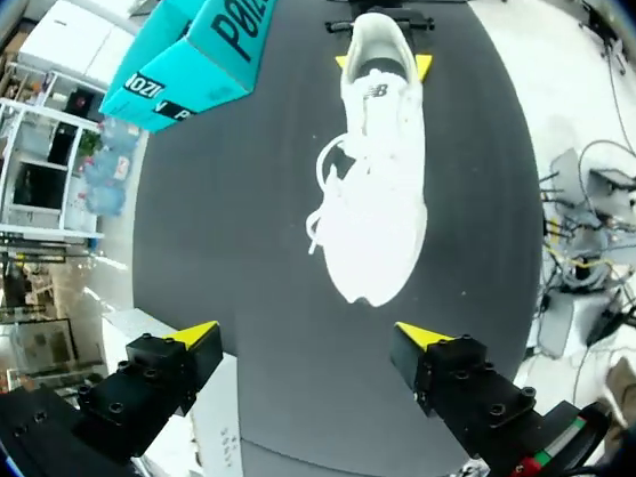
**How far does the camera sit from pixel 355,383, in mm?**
I'd say 257mm.

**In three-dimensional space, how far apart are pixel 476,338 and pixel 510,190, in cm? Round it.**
~18cm

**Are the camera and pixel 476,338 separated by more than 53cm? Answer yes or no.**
no

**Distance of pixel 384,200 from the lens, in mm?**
Pixel 384,200 sits about 186mm away.

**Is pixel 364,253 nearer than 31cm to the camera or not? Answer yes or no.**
yes

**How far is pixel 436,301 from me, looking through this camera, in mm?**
Estimated at 236mm.

